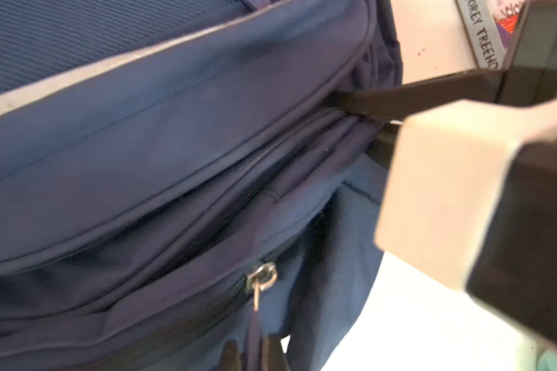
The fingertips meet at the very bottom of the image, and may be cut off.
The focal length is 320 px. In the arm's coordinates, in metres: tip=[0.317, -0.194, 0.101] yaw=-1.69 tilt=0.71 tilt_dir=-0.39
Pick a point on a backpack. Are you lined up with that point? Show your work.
Backpack: pixel (68, 145)
Where the gripper would land if lowered vertically: (235, 361)
Offset right in the image ~ -0.057 m
Offset up in the image ~ 0.066 m
Image right, in the arm's axes = (cos(yaw), sin(yaw)) = (cos(-1.69), sin(-1.69)) = (-0.119, -0.993)
Image up, in the arm's axes = (-sin(yaw), cos(yaw)) = (0.993, -0.119)
Move = offset right * image right + offset up * image up = -0.057 * (-0.119, -0.993) + 0.066 * (0.993, -0.119) = (0.072, 0.049) m
New position = tip + move = (0.317, -0.194) + (0.072, 0.049) = (0.389, -0.145) m
Length of the move = sqrt(0.072**2 + 0.049**2) = 0.087 m
Lined up (within 0.02 m)? 0.087 >= 0.02, so no
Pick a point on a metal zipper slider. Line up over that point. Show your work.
Metal zipper slider: pixel (267, 275)
Where the gripper would land if lowered vertically: (235, 361)
Offset right in the image ~ 0.021 m
Offset up in the image ~ 0.022 m
Image right, in the arm's axes = (cos(yaw), sin(yaw)) = (cos(-1.69), sin(-1.69)) = (-0.119, -0.993)
Image up, in the arm's axes = (-sin(yaw), cos(yaw)) = (0.993, -0.119)
Move = offset right * image right + offset up * image up = 0.021 * (-0.119, -0.993) + 0.022 * (0.993, -0.119) = (0.019, -0.023) m
New position = tip + move = (0.317, -0.194) + (0.019, -0.023) = (0.336, -0.217) m
Length of the move = sqrt(0.019**2 + (-0.023)**2) = 0.030 m
Lined up before moving (within 0.02 m)? 0.030 >= 0.02, so no
